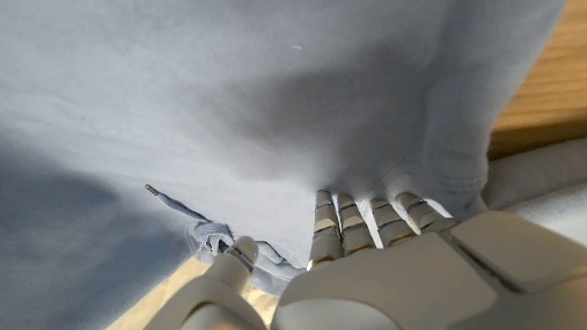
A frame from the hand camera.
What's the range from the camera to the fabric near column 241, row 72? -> 9.6 cm
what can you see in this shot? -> a robot hand, some gray-blue fabric with a drawstring, and a wooden surface.
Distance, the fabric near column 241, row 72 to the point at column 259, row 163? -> 4.9 cm
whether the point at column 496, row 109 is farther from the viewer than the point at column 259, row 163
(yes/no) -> No
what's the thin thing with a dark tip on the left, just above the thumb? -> drawstring
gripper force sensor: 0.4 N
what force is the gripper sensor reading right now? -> 0.4 N
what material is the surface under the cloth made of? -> wood
